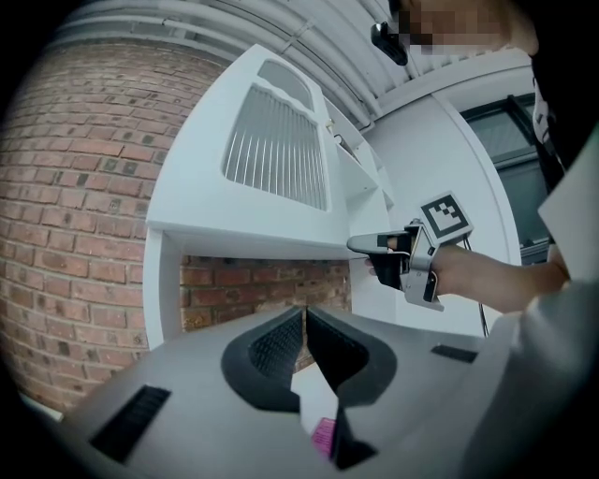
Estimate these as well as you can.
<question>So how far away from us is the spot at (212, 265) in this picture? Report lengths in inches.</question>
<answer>approximately 14.4 in</answer>
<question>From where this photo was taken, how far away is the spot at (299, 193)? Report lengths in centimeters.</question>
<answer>approximately 21.1 cm</answer>
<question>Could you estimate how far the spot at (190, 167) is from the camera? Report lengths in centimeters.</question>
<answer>approximately 10.6 cm</answer>
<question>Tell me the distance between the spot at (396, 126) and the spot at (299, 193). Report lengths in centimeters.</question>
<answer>approximately 158.0 cm</answer>
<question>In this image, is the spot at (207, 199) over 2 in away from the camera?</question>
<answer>yes</answer>
